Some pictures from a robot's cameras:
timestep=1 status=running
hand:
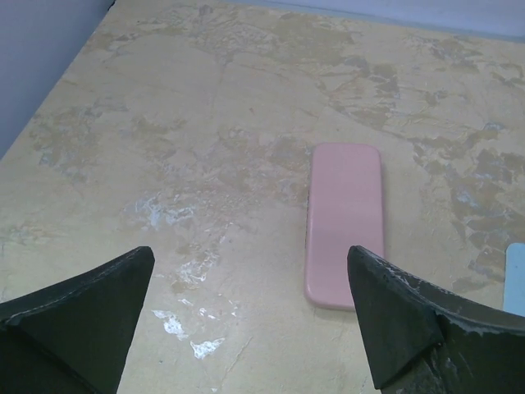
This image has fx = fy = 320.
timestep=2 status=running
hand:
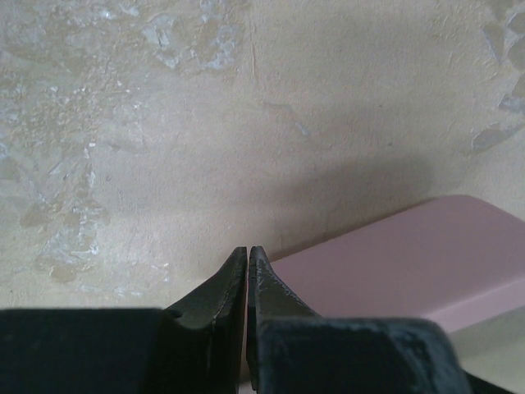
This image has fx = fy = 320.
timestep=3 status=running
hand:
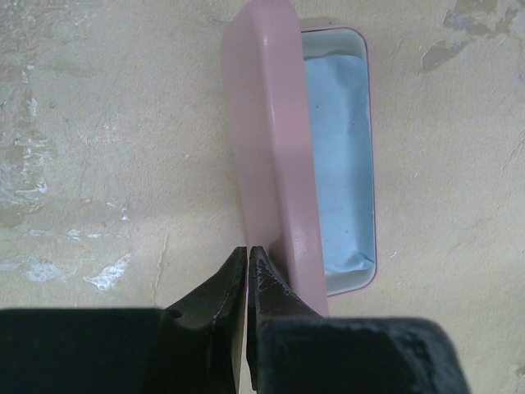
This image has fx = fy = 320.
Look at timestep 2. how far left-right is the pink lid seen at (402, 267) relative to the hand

Right: 75 mm.

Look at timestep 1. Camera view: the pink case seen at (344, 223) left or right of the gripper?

Right.

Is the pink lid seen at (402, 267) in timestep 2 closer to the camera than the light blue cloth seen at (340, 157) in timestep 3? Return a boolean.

True

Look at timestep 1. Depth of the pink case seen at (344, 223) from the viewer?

295 mm.

